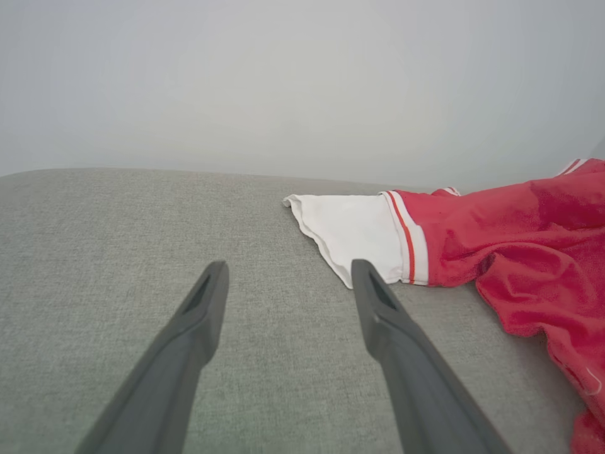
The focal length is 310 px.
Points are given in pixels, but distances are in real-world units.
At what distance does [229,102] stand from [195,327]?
1.422ft

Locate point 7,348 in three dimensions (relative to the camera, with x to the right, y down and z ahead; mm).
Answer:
(-166, 69, 164)

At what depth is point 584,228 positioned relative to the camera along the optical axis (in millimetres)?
239

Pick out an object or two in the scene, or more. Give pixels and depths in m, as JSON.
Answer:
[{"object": "pale wall", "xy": [270, 82], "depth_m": 0.441}, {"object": "white sleeve", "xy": [351, 233], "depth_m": 0.264}]

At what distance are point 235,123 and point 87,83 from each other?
20.4 centimetres

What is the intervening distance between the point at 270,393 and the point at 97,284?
0.136 metres

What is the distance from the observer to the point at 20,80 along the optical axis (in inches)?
14.77

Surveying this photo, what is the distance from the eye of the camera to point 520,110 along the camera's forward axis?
0.553 m

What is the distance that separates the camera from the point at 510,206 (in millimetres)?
246

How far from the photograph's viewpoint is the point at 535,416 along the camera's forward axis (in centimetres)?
17.9

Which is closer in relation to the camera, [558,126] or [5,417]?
[5,417]

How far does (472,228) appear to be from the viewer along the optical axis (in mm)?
242

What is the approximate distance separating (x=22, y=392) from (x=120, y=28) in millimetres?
405

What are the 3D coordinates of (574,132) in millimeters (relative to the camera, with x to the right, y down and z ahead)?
(545, -189, 608)

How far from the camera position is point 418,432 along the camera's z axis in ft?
0.204

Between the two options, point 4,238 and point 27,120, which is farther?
point 27,120

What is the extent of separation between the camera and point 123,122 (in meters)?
0.437

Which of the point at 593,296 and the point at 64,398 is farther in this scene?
the point at 593,296
